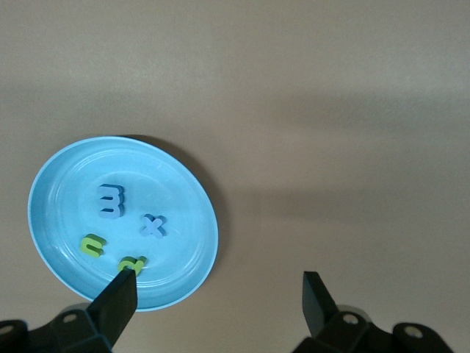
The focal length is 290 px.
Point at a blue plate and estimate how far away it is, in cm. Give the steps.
Position in the image: (193, 198)
Opposite edges: (28, 200), (217, 243)
Apparent size = √((217 − 28)² + (243 − 200)²) = 194 px
Physical size ≈ 19.6 cm
Depth = focal length × physical size ÷ apparent size = 290 × 19.6 ÷ 194 = 29.3 cm
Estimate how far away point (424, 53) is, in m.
0.254
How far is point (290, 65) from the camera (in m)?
0.262
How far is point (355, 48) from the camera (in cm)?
25.5
